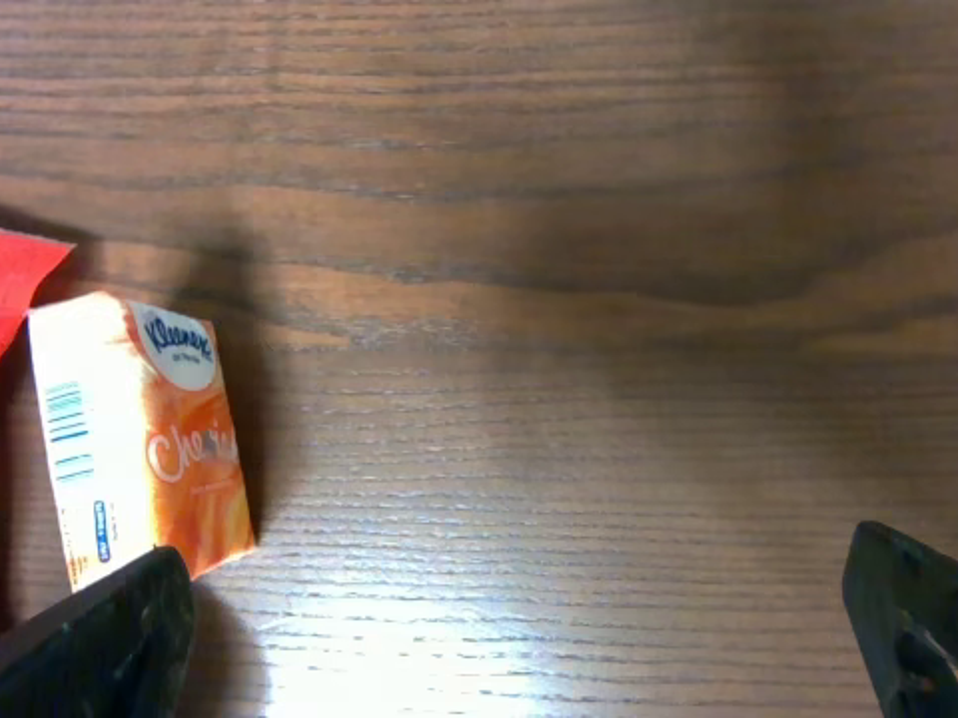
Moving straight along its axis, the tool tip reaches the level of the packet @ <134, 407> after 63 millimeters.
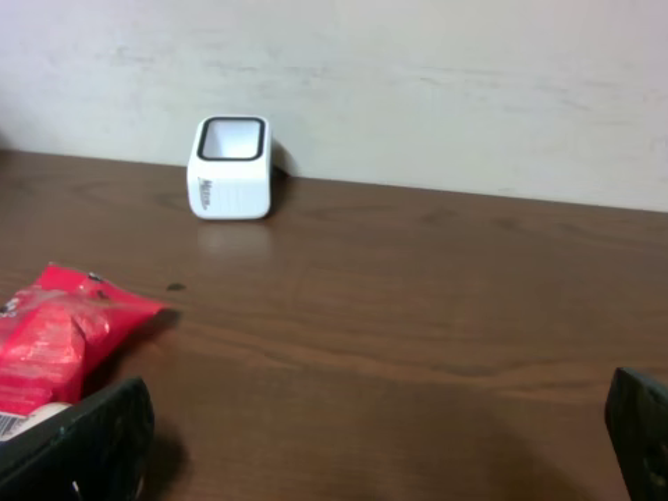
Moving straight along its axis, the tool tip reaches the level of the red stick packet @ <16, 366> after 138 millimeters.
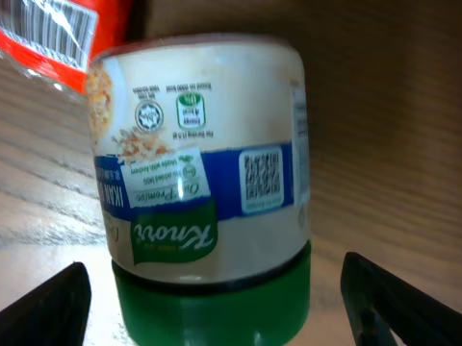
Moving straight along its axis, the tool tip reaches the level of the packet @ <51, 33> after 40 millimeters.
